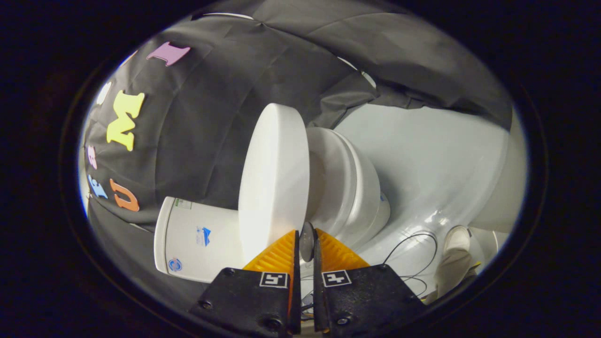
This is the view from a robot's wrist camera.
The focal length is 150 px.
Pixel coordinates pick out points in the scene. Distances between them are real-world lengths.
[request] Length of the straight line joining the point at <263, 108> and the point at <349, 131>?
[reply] 0.533 meters
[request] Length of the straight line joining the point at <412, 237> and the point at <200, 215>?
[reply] 0.770 meters
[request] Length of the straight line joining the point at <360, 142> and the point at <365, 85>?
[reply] 0.397 meters
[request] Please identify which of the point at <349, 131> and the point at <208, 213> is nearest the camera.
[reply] the point at <208, 213>
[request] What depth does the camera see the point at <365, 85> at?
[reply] 0.674 meters
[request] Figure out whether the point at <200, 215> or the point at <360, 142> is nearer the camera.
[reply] the point at <200, 215>
